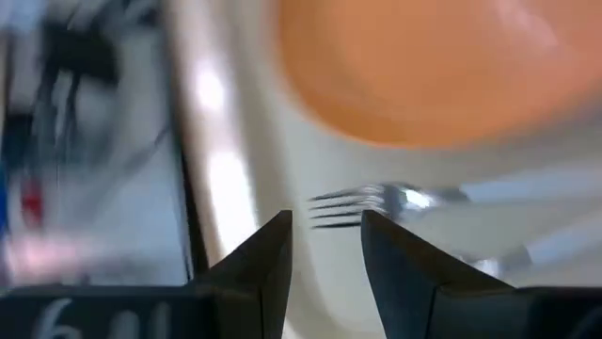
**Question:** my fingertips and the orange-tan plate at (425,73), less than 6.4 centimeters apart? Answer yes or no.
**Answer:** no

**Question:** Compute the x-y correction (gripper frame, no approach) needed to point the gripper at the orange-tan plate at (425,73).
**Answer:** right by 5.9 centimeters, up by 4.9 centimeters

